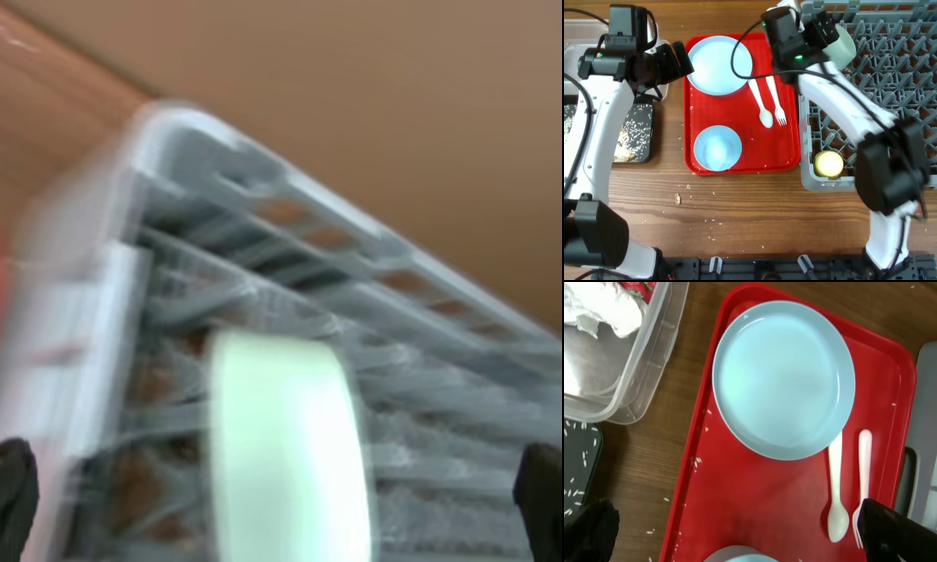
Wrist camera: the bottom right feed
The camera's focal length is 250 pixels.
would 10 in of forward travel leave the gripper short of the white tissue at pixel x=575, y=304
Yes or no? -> No
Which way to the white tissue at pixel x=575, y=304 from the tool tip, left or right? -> left
